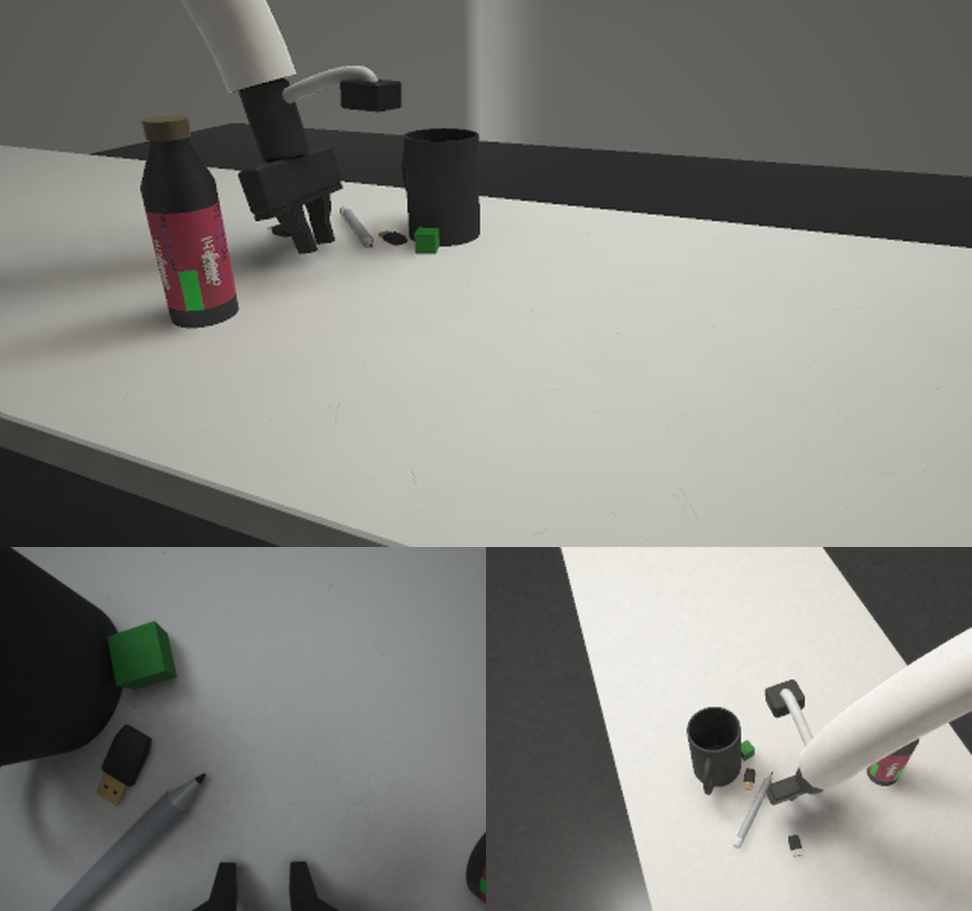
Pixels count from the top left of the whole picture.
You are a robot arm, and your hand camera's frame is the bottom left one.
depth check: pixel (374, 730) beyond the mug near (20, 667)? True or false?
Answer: true
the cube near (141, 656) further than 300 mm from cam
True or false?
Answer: false
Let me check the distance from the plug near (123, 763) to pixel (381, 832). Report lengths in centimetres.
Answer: ~12.4 cm
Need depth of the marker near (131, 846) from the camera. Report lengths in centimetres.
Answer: ~13.6 cm
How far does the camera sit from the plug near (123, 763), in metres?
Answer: ~0.140 m
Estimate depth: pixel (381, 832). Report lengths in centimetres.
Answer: ~14.5 cm
